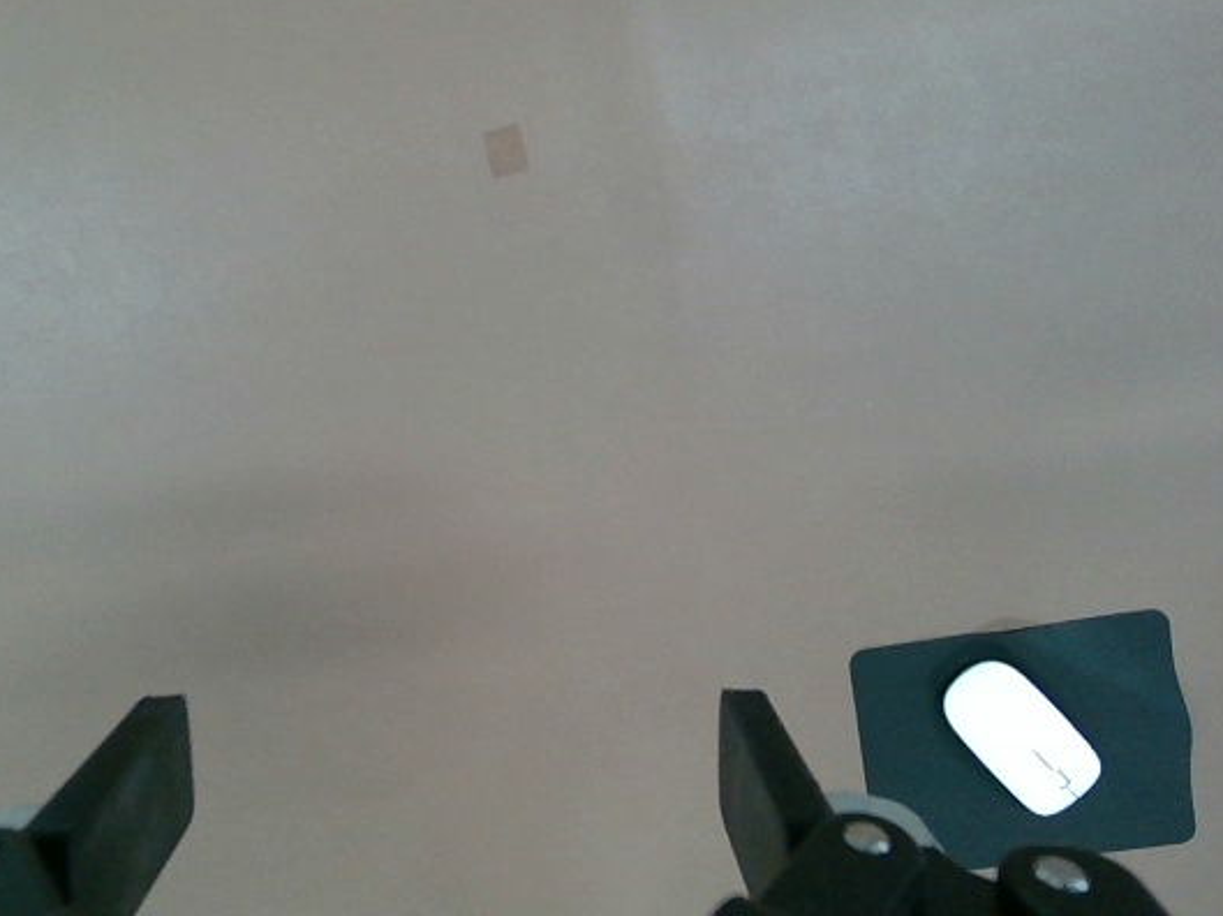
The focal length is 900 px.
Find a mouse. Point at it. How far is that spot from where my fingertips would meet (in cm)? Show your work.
Where the fingertips would meet: at (459, 709), depth ≈ 16.4 cm
Mouse: at (1009, 725), depth ≈ 56.2 cm
Ahead = object depth - fingertip depth = 56.2 - 16.4 = 39.8 cm
Right of the fingertips ≈ 32.3 cm
Down from the fingertips ≈ 16.2 cm
Straight-line distance = sqrt(ahead^2 + right^2 + down^2) = sqrt(39.8^2 + 32.3^2 + 16.2^2) = 53.8 cm
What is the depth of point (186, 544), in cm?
60.0
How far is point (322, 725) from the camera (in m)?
0.61
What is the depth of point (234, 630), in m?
0.60
